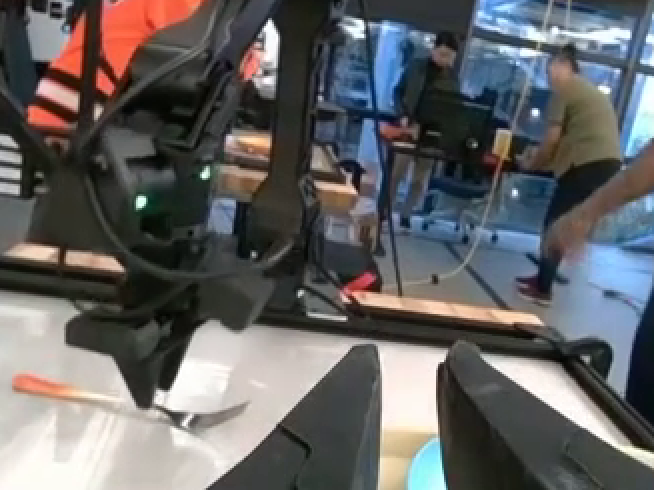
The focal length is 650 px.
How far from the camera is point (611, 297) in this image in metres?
4.147

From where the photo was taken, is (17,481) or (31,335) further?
(31,335)

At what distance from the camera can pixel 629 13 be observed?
4.636 m

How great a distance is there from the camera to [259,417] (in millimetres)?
552

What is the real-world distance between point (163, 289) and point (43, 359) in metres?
0.211

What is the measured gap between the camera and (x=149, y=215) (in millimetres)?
430

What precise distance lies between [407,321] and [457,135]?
3.093 m

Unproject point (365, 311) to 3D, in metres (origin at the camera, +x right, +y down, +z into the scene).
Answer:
(0.049, 0.083, 0.811)

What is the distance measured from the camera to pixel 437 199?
4164 millimetres

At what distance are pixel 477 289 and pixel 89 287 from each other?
304.6 centimetres

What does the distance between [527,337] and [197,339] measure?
421mm

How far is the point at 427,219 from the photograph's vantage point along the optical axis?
4.244 m

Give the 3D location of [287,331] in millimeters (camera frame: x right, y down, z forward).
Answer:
(-44, 98, 743)

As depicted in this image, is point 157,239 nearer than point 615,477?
No

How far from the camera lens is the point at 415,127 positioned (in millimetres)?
3766

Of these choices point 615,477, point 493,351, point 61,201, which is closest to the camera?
point 615,477

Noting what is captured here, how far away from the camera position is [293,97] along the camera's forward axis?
632 millimetres

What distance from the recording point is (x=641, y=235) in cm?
504.9

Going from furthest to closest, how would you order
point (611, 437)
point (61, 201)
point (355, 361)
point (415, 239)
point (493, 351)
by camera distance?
point (415, 239)
point (493, 351)
point (611, 437)
point (61, 201)
point (355, 361)

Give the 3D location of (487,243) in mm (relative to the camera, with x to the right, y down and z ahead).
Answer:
(1143, -13, 4590)

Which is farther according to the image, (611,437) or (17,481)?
(611,437)

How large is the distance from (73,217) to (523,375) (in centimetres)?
53.1

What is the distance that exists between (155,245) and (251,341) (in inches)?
11.02
